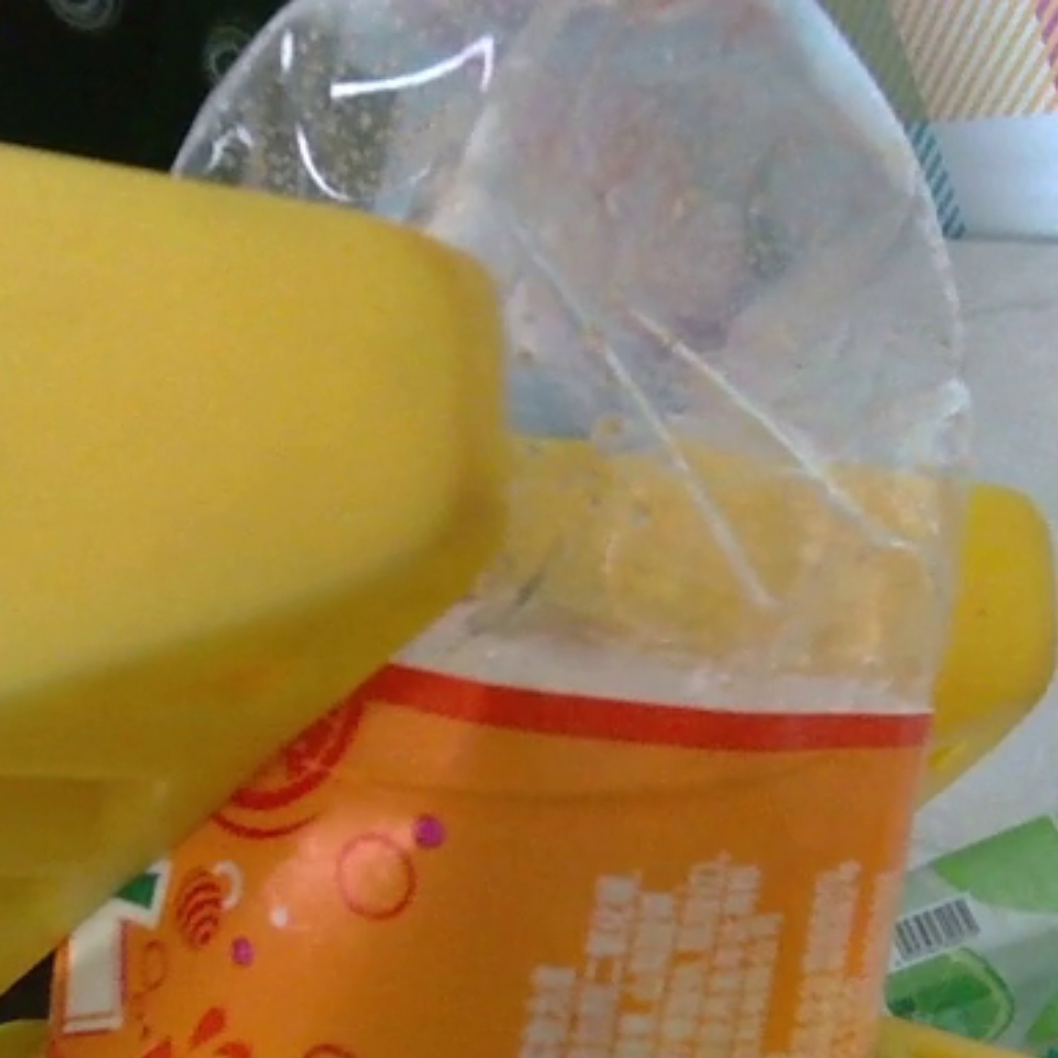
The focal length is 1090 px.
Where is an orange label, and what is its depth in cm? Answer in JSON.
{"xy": [480, 1026], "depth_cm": 5.3}
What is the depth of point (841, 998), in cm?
6.2
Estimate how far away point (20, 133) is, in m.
0.120
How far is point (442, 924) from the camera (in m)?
0.052
